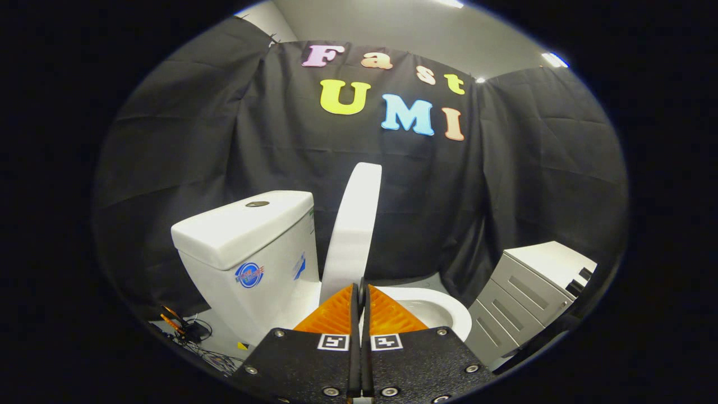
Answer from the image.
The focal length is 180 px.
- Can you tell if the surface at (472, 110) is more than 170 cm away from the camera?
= No
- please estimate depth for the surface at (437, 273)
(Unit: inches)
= 47.4
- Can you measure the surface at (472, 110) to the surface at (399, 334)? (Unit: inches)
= 63.2
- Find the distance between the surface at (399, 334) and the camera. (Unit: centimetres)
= 6.9
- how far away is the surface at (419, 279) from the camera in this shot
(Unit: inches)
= 45.1
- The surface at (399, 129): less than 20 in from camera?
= No
